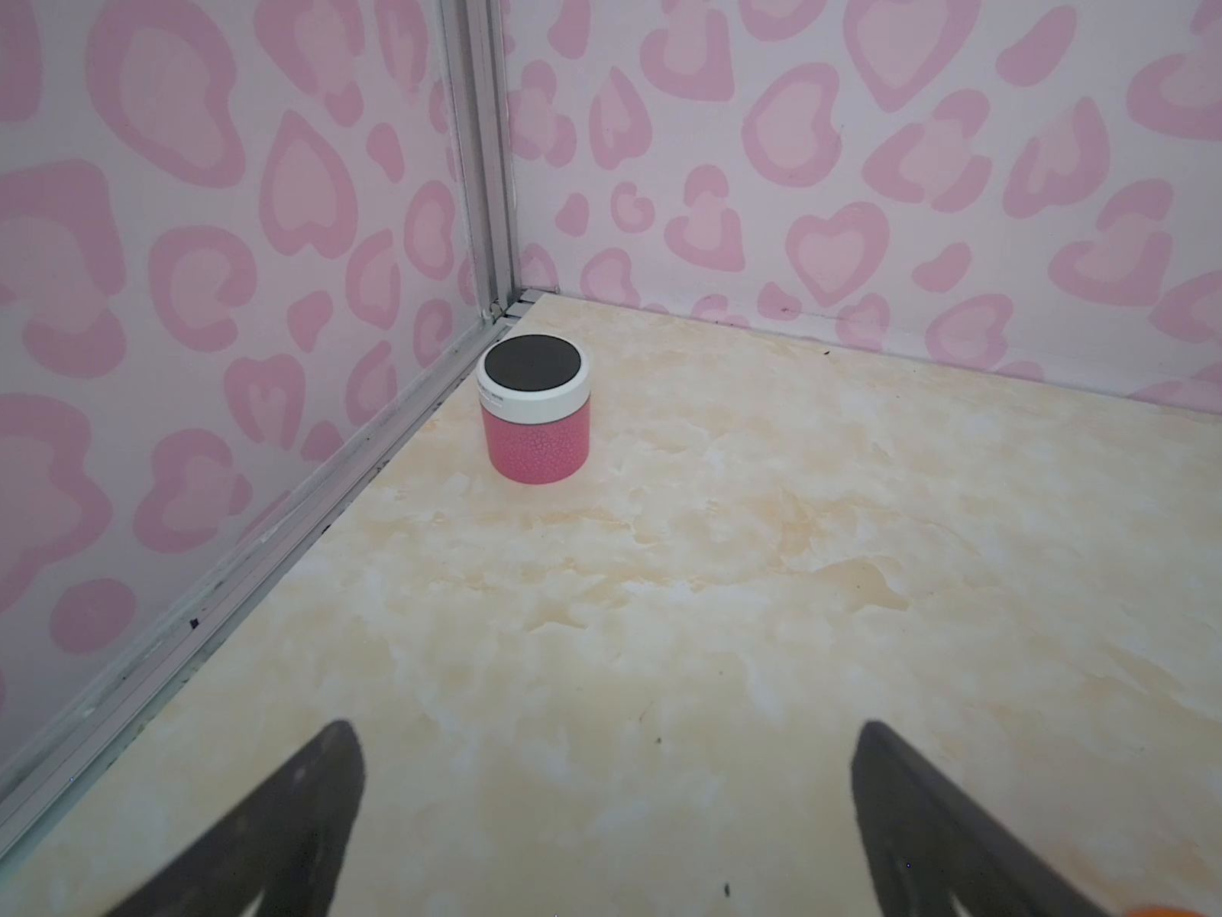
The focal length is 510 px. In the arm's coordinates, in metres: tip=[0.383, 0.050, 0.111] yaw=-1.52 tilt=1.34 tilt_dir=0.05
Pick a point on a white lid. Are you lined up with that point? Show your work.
White lid: pixel (537, 406)
Going straight down, the gripper lands at: (585, 905)
Gap right in the picture ≈ -0.028 m
Gap up in the picture ≈ 0.176 m
Picture right, in the arm's axes = (cos(yaw), sin(yaw)) = (cos(-1.52), sin(-1.52)) = (0.051, -0.999)
Picture up, in the arm's axes = (-sin(yaw), cos(yaw)) = (0.999, 0.051)
Move = gap right × picture right + gap up × picture up = -0.028 × (0.051, -0.999) + 0.176 × (0.999, 0.051) = (0.174, 0.037) m
Goal = tip + move = (0.383, 0.050) + (0.174, 0.037) = (0.557, 0.087) m
Distance to move = √(0.174² + 0.037²) = 0.178 m
Lined up (within 0.02 m)? 0.178 ≥ 0.02, so no
